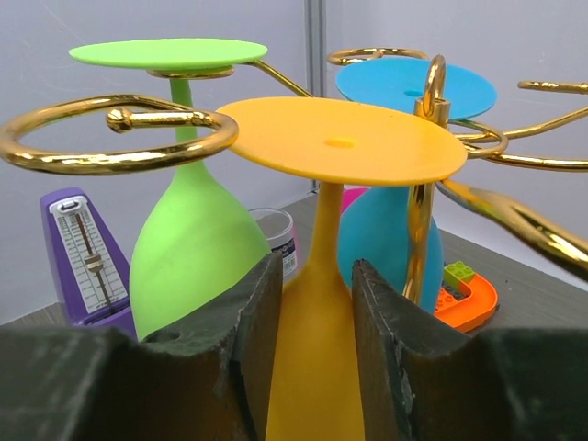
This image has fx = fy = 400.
### Identify whether the purple metronome near (90, 266) is left or right of the gripper in the image. Answer in a sentence.
I'd say left.

